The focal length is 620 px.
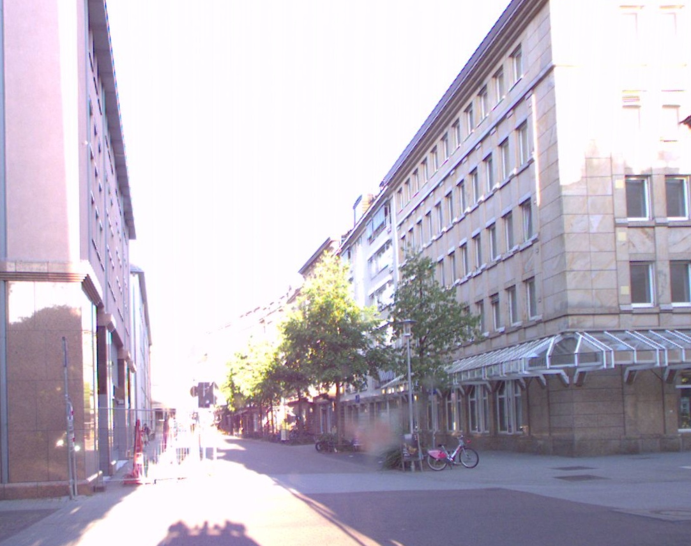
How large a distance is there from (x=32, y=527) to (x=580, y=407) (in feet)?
62.8

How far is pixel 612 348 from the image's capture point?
21.9 metres

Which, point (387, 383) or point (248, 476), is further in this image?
point (387, 383)

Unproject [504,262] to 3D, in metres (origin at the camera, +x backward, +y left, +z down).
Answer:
(-28.33, -6.29, -0.22)

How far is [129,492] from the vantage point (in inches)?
523

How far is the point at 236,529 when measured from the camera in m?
8.72

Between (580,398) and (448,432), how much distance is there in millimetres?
11382

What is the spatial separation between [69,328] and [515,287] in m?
19.3

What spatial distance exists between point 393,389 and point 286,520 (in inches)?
1114

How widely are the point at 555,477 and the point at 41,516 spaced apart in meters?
12.9

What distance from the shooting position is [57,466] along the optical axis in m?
12.9

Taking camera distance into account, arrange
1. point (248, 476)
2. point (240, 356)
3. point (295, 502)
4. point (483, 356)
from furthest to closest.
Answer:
point (240, 356) > point (483, 356) > point (248, 476) > point (295, 502)

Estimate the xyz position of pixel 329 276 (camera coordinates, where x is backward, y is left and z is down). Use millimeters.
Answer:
(-36183, 1193, 318)

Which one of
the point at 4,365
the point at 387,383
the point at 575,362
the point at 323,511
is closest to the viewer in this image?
the point at 323,511

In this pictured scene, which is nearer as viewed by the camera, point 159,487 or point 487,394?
point 159,487

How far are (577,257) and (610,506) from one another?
14028 millimetres

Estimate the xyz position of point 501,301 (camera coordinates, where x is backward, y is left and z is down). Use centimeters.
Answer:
(-2829, -624, 139)

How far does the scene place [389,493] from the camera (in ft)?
43.8

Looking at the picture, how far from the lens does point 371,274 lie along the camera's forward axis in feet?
160

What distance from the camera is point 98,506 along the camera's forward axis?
10908 mm

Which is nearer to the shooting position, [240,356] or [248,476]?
[248,476]

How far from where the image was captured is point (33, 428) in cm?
1286

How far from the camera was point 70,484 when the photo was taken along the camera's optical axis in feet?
39.3
